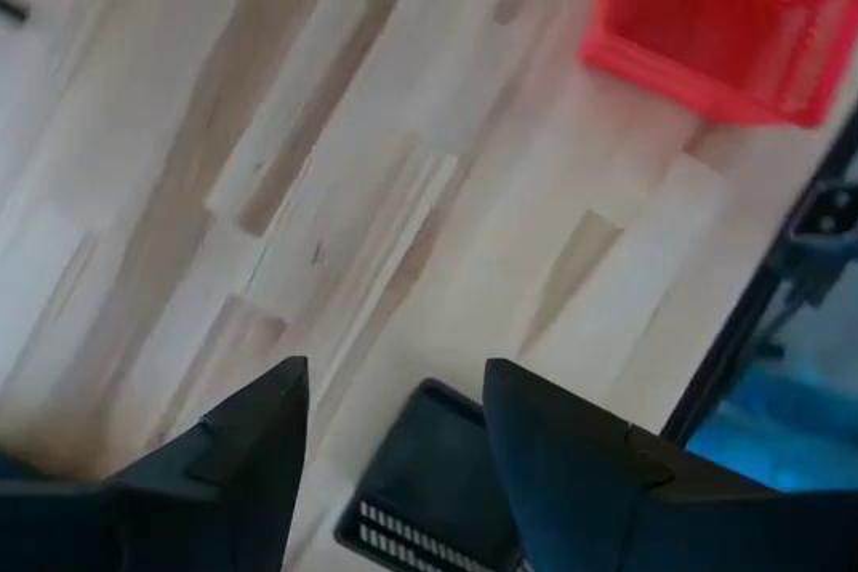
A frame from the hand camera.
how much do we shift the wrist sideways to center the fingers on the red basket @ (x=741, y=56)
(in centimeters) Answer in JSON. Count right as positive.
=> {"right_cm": 26.2}
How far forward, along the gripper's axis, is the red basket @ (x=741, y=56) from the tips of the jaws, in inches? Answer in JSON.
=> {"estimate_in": 12.0}
